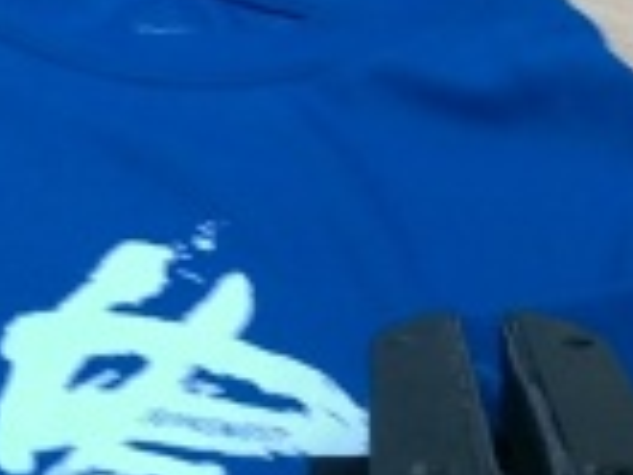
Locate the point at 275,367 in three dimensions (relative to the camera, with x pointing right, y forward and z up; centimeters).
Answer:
(-0.6, 16.6, -2.1)

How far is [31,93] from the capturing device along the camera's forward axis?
0.216 metres

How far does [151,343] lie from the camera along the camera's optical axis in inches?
6.76

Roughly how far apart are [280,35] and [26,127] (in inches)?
2.09

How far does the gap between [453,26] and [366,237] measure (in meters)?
0.050

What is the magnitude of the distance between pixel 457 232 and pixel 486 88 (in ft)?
0.103

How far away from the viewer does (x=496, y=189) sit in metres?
0.185

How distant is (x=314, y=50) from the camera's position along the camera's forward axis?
8.30 inches

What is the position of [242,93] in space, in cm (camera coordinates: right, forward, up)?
(-1.4, 20.7, 2.7)

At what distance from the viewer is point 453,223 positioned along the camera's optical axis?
0.181 m

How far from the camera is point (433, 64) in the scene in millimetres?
200

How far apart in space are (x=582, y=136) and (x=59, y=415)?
0.336 feet

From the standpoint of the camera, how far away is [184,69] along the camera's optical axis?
21.4 centimetres

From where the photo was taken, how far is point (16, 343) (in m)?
0.175

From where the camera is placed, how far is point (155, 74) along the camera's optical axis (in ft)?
0.703

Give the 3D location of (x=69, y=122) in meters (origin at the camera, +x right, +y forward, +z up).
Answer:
(-0.047, 0.209, 0.022)

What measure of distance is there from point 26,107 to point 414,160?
0.259ft

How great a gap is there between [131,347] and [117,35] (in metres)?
0.081
